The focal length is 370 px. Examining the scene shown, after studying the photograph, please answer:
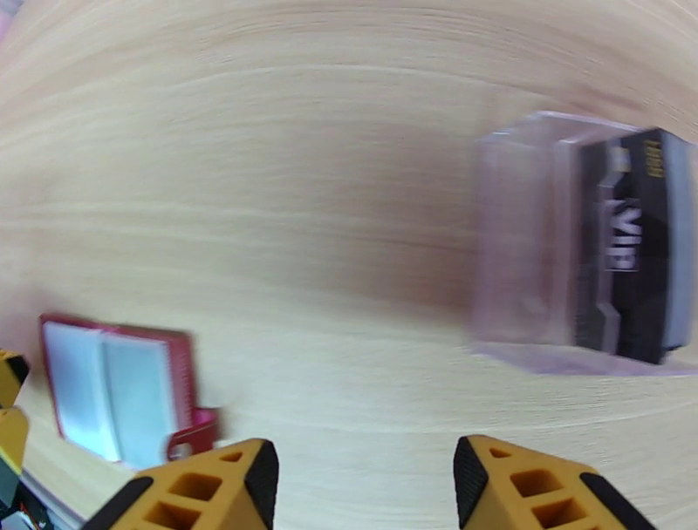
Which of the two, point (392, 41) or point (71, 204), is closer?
point (392, 41)

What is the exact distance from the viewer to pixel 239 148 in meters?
0.182

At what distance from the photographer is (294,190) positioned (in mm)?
179

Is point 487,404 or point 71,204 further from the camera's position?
point 71,204

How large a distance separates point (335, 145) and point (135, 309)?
0.494 ft

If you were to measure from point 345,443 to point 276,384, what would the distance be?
4.7 centimetres

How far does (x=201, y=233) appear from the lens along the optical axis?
18.4cm

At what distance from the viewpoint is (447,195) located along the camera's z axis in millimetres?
171

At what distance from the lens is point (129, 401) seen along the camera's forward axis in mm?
182

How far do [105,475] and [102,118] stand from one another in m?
0.273

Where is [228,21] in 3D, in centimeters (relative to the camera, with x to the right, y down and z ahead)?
(-8.7, -16.5, 18.3)

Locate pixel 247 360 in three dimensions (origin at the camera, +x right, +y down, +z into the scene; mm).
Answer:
(-60, 45, 182)

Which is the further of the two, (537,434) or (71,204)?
(71,204)

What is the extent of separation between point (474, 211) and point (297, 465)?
162mm

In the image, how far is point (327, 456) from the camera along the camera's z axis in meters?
0.178

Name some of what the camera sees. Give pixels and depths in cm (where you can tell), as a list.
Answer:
- dark credit card (632, 254): 11.3 cm
- clear plastic case (559, 254)
- card holder (113, 393): 18.3 cm

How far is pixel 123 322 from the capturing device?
7.50 inches

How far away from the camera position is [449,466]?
0.563ft
